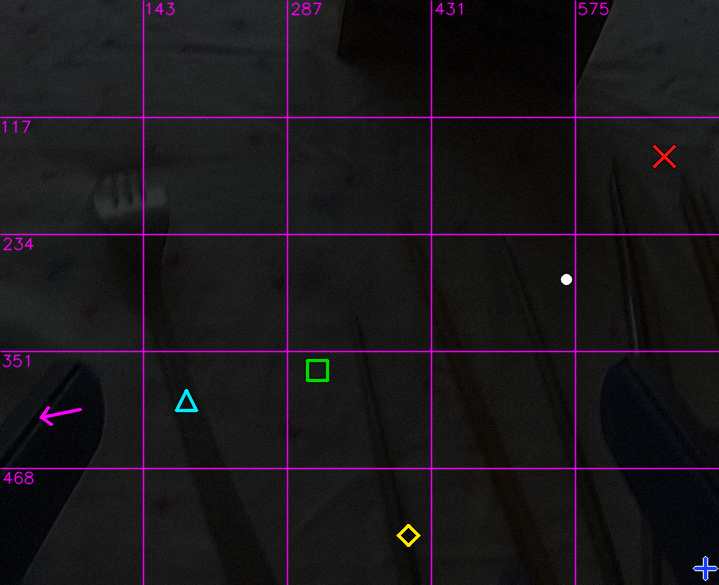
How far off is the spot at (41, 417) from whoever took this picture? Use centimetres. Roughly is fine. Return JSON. {"value_cm": 9}
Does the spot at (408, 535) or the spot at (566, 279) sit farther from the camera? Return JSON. {"value": "spot at (566, 279)"}
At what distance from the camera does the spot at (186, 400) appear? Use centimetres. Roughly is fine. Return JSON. {"value_cm": 21}
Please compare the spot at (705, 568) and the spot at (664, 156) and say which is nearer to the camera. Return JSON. {"value": "spot at (705, 568)"}
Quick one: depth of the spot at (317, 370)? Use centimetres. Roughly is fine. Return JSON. {"value_cm": 22}
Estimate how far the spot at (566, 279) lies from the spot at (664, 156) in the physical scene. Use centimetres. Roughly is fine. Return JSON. {"value_cm": 13}
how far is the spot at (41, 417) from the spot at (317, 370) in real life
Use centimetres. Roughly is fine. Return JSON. {"value_cm": 13}
